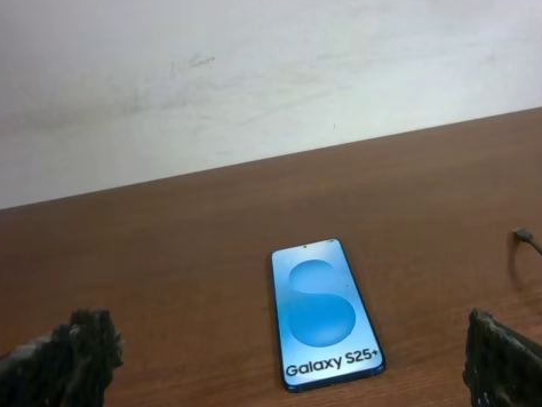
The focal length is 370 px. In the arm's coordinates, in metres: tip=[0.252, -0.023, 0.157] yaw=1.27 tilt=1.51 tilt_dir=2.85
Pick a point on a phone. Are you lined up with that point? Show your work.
Phone: pixel (332, 354)
Spot straight below the gripper: below the image
Offset right in the image ~ 0.000 m
Offset up in the image ~ 0.115 m
Image right, in the arm's axes = (cos(yaw), sin(yaw)) = (cos(1.27), sin(1.27)) = (0.296, 0.955)
Image up, in the arm's axes = (-sin(yaw), cos(yaw)) = (-0.955, 0.296)
Move = offset right * image right + offset up * image up = 0.000 * (0.296, 0.955) + 0.115 * (-0.955, 0.296) = (-0.110, 0.034) m
New position = tip + move = (0.252, -0.023) + (-0.110, 0.034) = (0.142, 0.011) m
Distance to move = sqrt((-0.110)**2 + 0.034**2) = 0.115 m
Lined up (within 0.02 m)? 0.115 >= 0.02, so no
